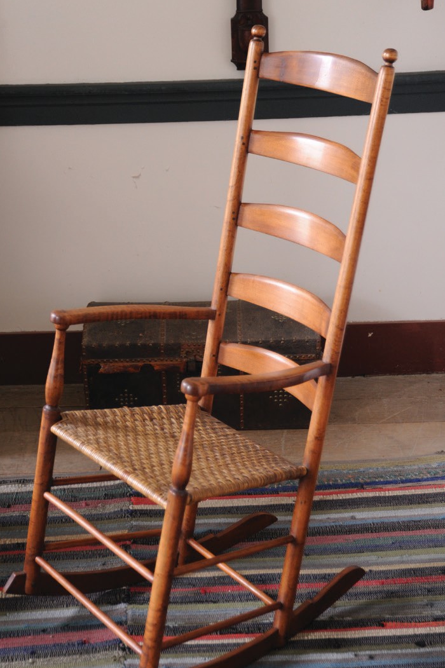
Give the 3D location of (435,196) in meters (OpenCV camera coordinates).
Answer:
(0.70, -0.45, 2.80)

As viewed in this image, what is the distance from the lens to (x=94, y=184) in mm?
2753

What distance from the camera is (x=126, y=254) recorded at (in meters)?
2.82

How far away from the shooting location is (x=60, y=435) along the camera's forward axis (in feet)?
5.63

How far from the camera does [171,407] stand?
6.34ft

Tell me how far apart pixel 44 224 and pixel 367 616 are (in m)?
1.62

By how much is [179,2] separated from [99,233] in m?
0.76

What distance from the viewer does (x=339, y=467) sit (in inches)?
94.9

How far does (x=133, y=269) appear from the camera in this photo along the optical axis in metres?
2.84

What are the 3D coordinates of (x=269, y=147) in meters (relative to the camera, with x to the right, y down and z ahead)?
(0.10, -0.39, 1.77)

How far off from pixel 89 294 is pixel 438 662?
5.41 ft

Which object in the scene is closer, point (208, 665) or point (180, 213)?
point (208, 665)

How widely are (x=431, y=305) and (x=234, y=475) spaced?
1.54 meters

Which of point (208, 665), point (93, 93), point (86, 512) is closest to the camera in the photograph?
point (208, 665)

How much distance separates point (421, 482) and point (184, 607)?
80cm

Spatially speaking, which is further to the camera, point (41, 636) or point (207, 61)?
point (207, 61)

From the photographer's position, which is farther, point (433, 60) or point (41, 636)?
point (433, 60)

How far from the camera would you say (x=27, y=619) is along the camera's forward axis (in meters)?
1.83

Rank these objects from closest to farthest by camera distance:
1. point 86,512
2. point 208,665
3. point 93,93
1. point 208,665
2. point 86,512
3. point 93,93

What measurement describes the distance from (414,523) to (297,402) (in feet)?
1.86

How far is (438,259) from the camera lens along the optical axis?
2871mm

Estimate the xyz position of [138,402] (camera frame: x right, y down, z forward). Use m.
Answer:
(-0.25, 0.21, 2.57)

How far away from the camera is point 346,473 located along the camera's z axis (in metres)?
2.38
